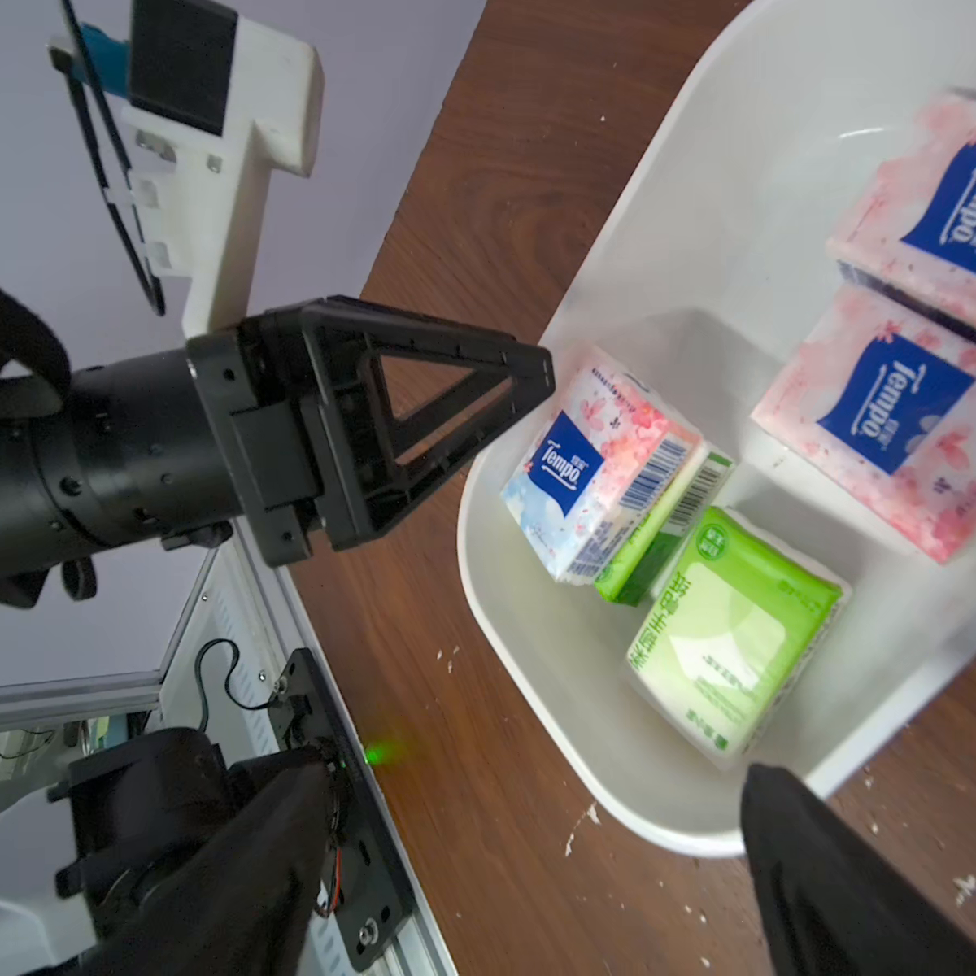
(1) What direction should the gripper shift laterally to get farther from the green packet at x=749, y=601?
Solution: left
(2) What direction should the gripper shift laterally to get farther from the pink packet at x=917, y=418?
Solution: left
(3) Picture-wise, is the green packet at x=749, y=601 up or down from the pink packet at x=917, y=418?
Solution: down
